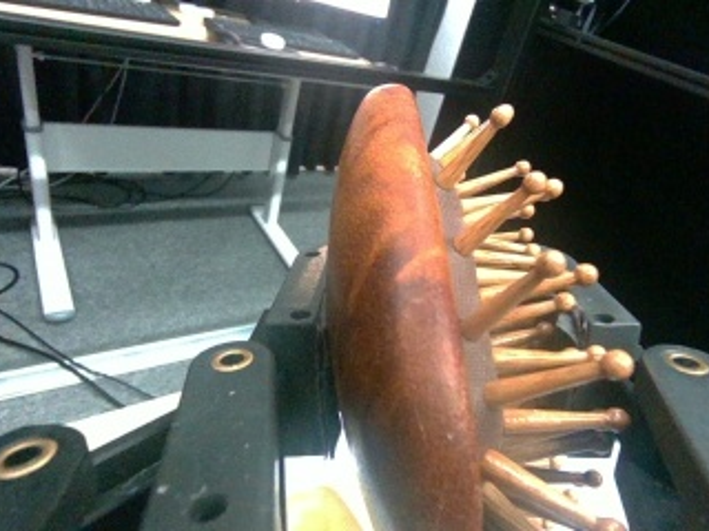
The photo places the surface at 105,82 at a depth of 1.7 m.
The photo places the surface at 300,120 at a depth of 2.2 m.
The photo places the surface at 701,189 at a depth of 1.0 m.
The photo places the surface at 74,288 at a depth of 1.5 m.
